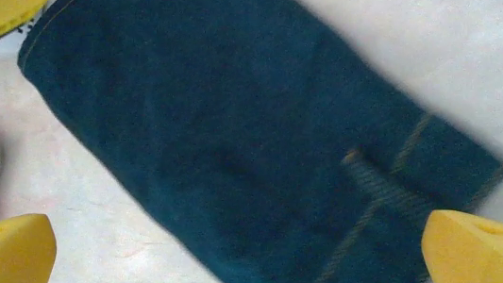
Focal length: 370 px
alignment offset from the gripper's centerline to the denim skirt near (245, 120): 8 millimetres right; 70 millimetres down
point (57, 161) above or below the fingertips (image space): above
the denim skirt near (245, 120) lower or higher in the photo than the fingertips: higher
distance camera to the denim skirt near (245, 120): 281 millimetres
